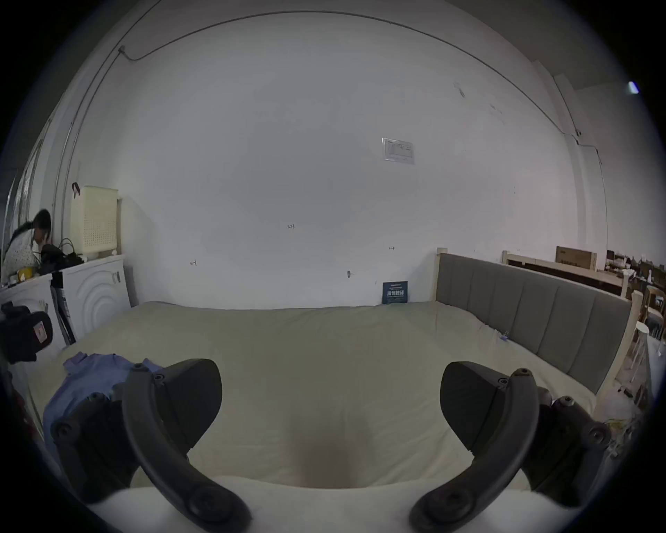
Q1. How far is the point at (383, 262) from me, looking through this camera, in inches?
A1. around 47.0 in

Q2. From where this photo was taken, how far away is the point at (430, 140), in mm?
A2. around 1105 mm

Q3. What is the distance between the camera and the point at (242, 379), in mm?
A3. around 482 mm

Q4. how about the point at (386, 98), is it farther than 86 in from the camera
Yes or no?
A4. no

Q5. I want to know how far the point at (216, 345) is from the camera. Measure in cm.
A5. around 63.7 cm

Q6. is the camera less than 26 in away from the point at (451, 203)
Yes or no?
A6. no

